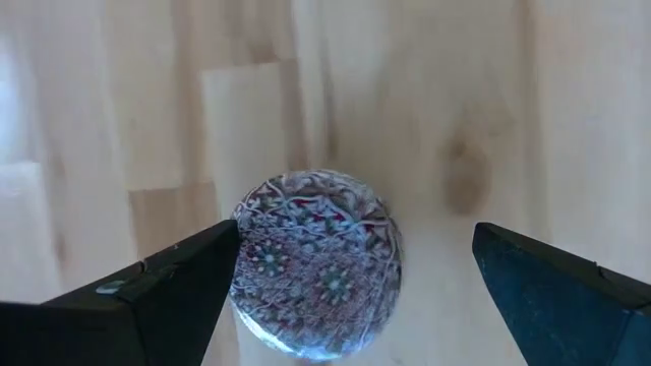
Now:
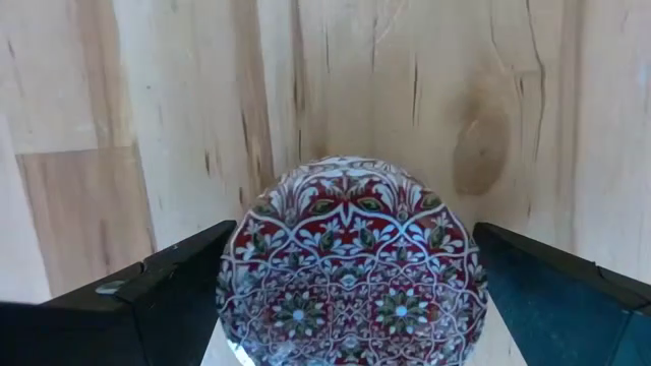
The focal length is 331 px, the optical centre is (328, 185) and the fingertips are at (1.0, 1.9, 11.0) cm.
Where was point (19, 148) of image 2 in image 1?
[130, 187]
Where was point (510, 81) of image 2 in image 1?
[486, 129]
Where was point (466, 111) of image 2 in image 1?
[453, 149]
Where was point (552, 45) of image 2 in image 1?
[516, 104]
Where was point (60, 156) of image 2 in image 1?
[158, 191]
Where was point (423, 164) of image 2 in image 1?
[421, 189]
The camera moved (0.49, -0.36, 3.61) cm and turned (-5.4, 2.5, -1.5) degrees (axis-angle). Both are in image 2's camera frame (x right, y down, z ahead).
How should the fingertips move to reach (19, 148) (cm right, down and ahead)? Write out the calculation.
Same point in image 1: (130, 187)
Lens distortion: small
Corrected for the turn = (130, 187) rotated by (5.4, -2.5, 1.5) degrees = (109, 150)
Parallax in x = 109 - 19 = 90 px
Pixels from centre = 109 - 328 = -219 px
Depth = (focal length * move right - pixels from centre * move ahead) / parallax = (331 * 0.49 - (-219) * 3.61) / 90 = (162.19 - (-790.59)) / 90 = 952.78 / 90 = 10.6 cm
Right of the camera = (x - centre x) * depth / focal length = (19 - 328) * 10.6 / 331 = -9.9 cm
Down from the camera = (y - centre y) * depth / focal length = (148 - 185) * 10.6 / 331 = -1.2 cm
Offset = (right, down, depth) - fingertips = (-9.9, -1.2, 10.6) - (1.0, 1.9, 11.0) = (-10.9, -3.1, -0.4) cm
Would closing now pinch that exact spot? no
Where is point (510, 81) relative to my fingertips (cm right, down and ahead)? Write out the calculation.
Same point in image 1: (486, 129)
Lens distortion: small
Corrected for the turn = (486, 129) rotated by (5.4, -2.5, 1.5) degrees = (473, 102)
Parallax in x = 473 - 510 = -37 px
Pixels from centre = 473 - 328 = 145 px
Depth = (focal length * move right - pixels from centre * move ahead) / parallax = (331 * 0.49 - 145 * 3.61) / (-37) = (162.19 - 523.45) / (-37) = -361.26 / (-37) = 9.8 cm
Right of the camera = (x - centre x) * depth / focal length = (510 - 328) * 9.8 / 331 = 5.4 cm
Down from the camera = (y - centre y) * depth / focal length = (81 - 185) * 9.8 / 331 = -3.1 cm
Offset = (right, down, depth) - fingertips = (5.4, -3.1, 9.8) - (1.0, 1.9, 11.0) = (4.4, -5.0, -1.2) cm
Would closing now pinch that exact spot? no
